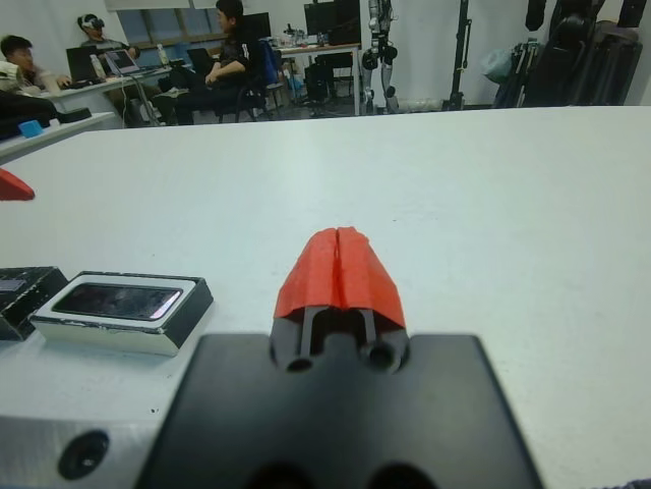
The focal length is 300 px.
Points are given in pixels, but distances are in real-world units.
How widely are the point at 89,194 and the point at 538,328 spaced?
541 mm

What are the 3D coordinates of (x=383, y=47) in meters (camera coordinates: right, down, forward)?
(0.370, -1.646, 2.302)

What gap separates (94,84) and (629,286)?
10.653 feet

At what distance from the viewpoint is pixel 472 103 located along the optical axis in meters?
2.732

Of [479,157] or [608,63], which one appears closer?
[479,157]

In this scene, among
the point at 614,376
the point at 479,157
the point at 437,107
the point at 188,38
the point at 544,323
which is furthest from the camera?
the point at 188,38

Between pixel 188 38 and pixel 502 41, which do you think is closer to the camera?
pixel 502 41

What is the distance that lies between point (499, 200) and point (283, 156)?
316mm

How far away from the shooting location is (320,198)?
344 millimetres

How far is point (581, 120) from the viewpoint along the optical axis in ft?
1.575

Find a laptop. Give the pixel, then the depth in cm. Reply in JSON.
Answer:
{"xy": [119, 63], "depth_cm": 243.8}

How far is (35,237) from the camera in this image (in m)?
0.332

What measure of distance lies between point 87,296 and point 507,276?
28.9 centimetres

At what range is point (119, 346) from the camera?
189 mm

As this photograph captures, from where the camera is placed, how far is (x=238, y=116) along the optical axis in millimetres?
2554

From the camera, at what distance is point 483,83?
2630mm

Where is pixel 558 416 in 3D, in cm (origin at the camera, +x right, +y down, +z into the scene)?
(10.2, 6.9, 13.6)

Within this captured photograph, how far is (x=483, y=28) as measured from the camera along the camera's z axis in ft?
7.967
